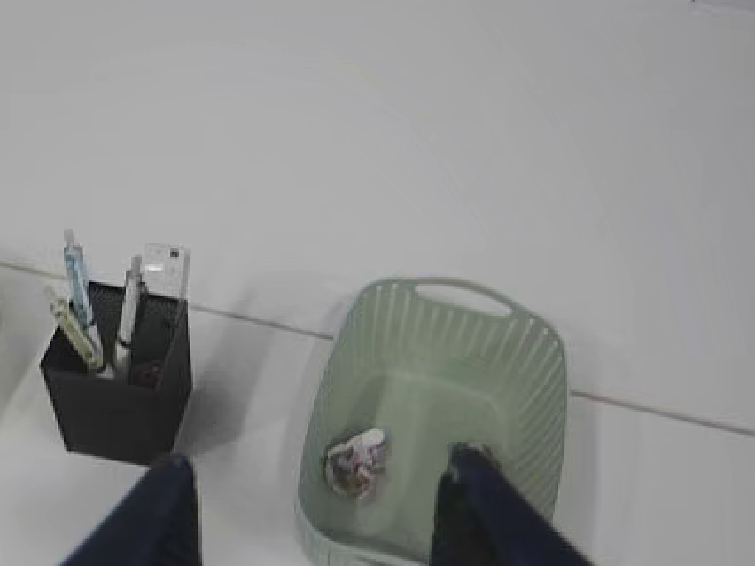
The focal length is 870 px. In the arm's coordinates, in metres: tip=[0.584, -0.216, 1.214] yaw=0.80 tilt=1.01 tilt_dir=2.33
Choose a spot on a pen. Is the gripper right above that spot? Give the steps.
Pen: pixel (68, 323)
Spot straight below the gripper: below the picture
Error right in the picture ≈ -0.122 m
Error up in the picture ≈ 0.236 m
Picture right, in the arm's axes = (cos(yaw), sin(yaw)) = (cos(0.80), sin(0.80)) = (0.697, 0.717)
Picture up, in the arm's axes = (-sin(yaw), cos(yaw)) = (-0.717, 0.697)
Move = error right × picture right + error up × picture up = -0.122 × (0.697, 0.717) + 0.236 × (-0.717, 0.697) = (-0.254, 0.077) m
New position = tip + move = (0.584, -0.216) + (-0.254, 0.077) = (0.330, -0.139) m
Length of the move = √((-0.254)² + 0.077²) = 0.265 m
Lined up (within 0.02 m)? 0.265 ≥ 0.02, so no
